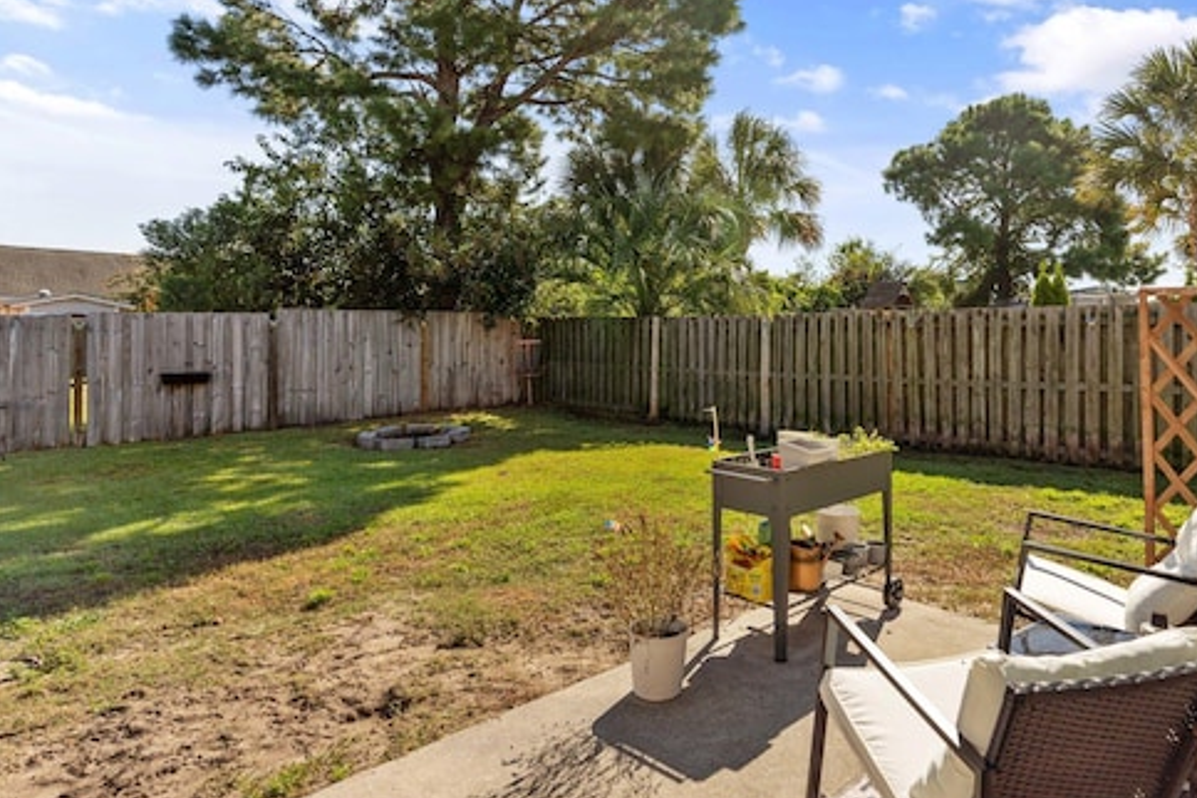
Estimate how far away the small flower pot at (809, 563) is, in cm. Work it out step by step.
Opposite edges: (808, 539), (807, 594)
Physical span ~ 28.0 cm
Span in the image = sqrt((808 - 807)**2 + (594 - 539)**2) = 55 px
Focal length ~ 760 px
Depth = focal length * physical span / span in the image = 760 * 28.0 / 55 = 386.9 cm
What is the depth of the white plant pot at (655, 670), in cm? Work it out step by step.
Opposite edges: (658, 635), (658, 702)
Physical span ~ 26.1 cm
Span in the image = 702 - 635 = 67 px
Depth = focal length * physical span / span in the image = 760 * 26.1 / 67 = 296.1 cm
